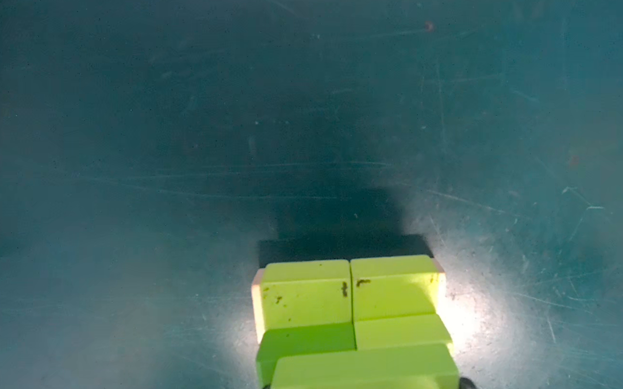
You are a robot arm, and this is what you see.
Between pixel x=306, y=309 and pixel x=100, y=152, which is at greater depth?
Pixel x=100, y=152 sits farther back.
Between pixel x=252, y=386 and pixel x=135, y=74, which is at greater depth?
Pixel x=252, y=386 sits farther back.
How far from pixel x=306, y=309 is pixel x=104, y=205, in cm?
They're about 8.8 cm apart.
How far off is pixel x=150, y=93 from whoever took this picture, in cm?
Its depth is about 12.8 cm.
How far is pixel x=589, y=7 from where the picture was taken, in cm?
Roughly 10.6 cm from the viewpoint.
Please report the distance between the lens and pixel x=104, y=205. Measure in cm.
It's 14.0 cm away.
